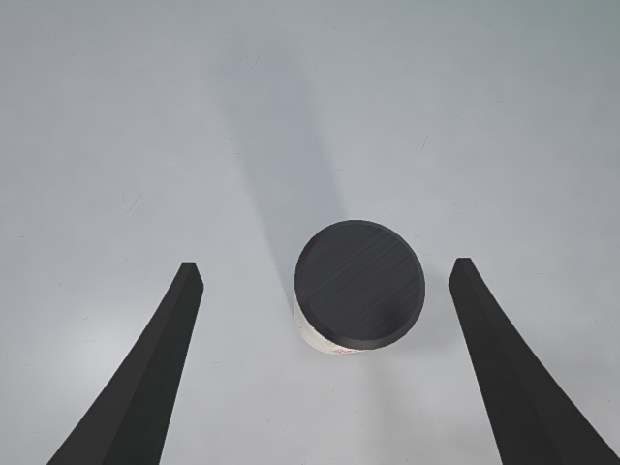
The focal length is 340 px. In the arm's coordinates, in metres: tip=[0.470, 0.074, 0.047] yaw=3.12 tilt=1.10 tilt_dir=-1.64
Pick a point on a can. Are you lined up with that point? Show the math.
Can: pixel (356, 288)
Spot straight below the gripper: (317, 290)
Gap right in the image ~ 0.019 m
Gap up in the image ~ 0.001 m
Image right, in the arm's axes = (cos(yaw), sin(yaw)) = (cos(3.12), sin(3.12)) = (-1.000, 0.022)
Image up, in the arm's axes = (-sin(yaw), cos(yaw)) = (-0.022, -1.000)
Move = gap right * image right + gap up * image up = 0.019 * (-1.000, 0.022) + 0.001 * (-0.022, -1.000) = (-0.019, -0.001) m
New position = tip + move = (0.470, 0.074) + (-0.019, -0.001) = (0.451, 0.073) m
Distance to move = sqrt((-0.019)**2 + (-0.001)**2) = 0.019 m
Lined up (within 0.02 m)? 0.019 < 0.02, so yes
